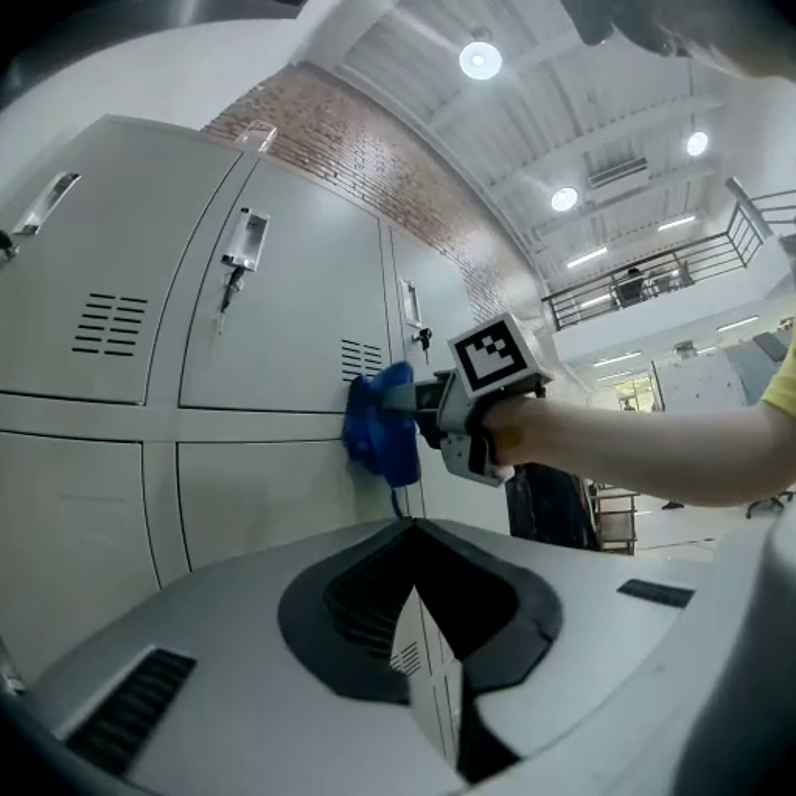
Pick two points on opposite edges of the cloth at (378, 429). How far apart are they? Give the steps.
True size ≈ 13.0 cm
Endpoints: (375, 375), (382, 477)
Size in pixels = √((382 − 375)² + (477 − 375)²) = 102 px
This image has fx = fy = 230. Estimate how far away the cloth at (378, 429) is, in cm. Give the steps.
Depth = focal length × true size / size in pixels = 230 × 13.0 / 102 = 29.3 cm
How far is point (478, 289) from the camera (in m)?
1.876
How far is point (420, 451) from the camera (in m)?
0.360
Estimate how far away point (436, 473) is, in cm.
37.4
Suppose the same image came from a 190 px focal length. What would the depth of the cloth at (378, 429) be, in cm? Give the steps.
Depth = focal length × true size / size in pixels = 190 × 13.0 / 102 = 24.2 cm
